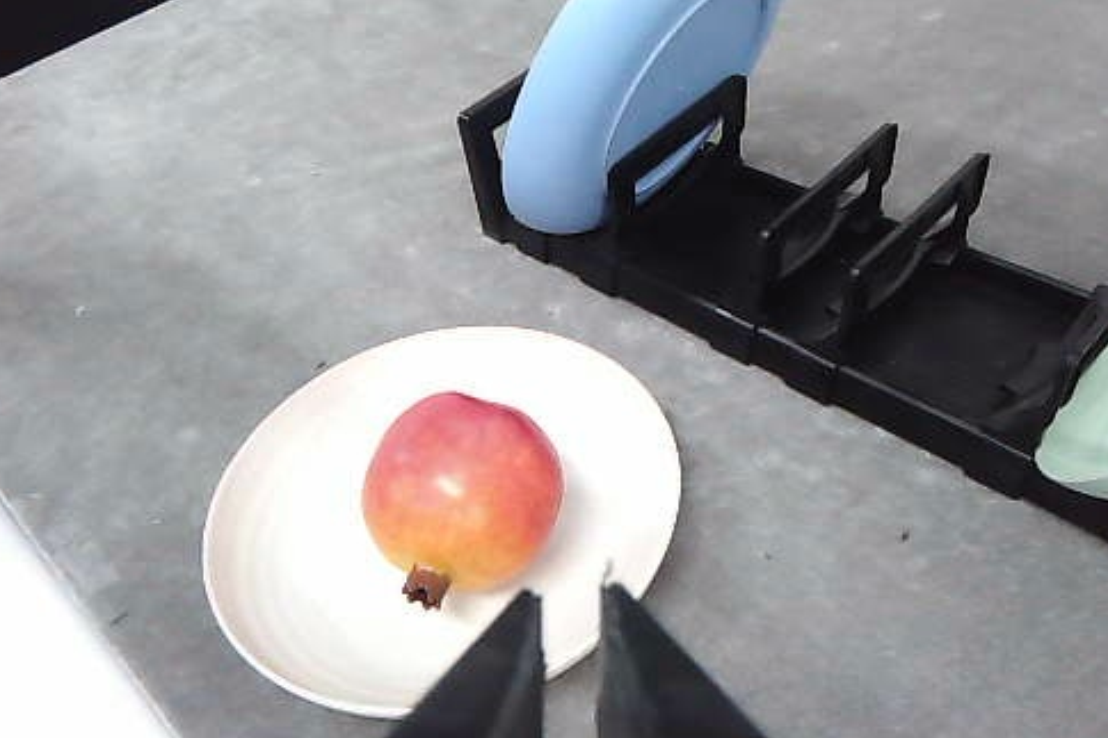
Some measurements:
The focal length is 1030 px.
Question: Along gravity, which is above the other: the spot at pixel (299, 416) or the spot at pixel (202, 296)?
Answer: the spot at pixel (299, 416)

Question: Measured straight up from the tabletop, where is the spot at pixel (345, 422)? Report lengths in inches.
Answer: 0.6 inches

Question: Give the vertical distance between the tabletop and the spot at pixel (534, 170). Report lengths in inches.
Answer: 3.7 inches

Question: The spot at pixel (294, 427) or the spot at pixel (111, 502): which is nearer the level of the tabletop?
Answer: the spot at pixel (111, 502)

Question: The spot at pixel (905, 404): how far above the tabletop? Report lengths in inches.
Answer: 0.7 inches

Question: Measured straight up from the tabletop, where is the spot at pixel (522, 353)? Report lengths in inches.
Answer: 0.8 inches

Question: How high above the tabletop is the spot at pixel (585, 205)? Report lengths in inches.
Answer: 2.3 inches

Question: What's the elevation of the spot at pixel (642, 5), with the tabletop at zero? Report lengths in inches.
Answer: 6.3 inches

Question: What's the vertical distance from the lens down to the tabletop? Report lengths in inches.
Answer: 14.2 inches

